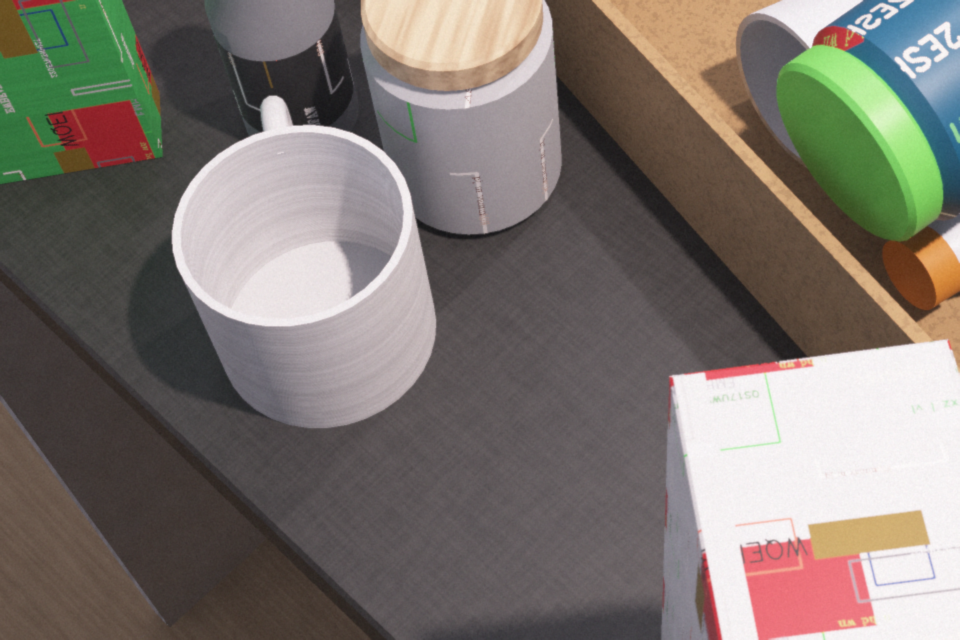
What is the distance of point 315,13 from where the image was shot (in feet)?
2.048

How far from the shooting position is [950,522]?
34.9 centimetres

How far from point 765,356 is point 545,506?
0.105 meters

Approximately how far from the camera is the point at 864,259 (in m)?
0.632

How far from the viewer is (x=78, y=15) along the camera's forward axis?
0.612 meters

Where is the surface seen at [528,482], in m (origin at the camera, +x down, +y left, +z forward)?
(0.061, -0.018, 0.598)

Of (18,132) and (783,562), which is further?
(18,132)

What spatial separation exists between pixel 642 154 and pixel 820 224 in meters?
0.118

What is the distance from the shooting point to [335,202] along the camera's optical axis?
63.2 centimetres

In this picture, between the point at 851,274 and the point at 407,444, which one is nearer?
the point at 851,274

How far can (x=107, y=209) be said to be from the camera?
0.680m

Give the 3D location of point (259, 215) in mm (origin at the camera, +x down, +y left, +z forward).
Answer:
(-41, 87, 628)

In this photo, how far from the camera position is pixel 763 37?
651 millimetres

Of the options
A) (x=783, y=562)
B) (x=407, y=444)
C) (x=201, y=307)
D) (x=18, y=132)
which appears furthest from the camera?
(x=18, y=132)

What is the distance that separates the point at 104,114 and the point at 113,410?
1.570ft

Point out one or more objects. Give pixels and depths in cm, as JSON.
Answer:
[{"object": "mug", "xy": [306, 257], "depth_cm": 65.4}]

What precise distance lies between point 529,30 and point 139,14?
9.54 inches

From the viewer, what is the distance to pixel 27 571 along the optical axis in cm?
140.4
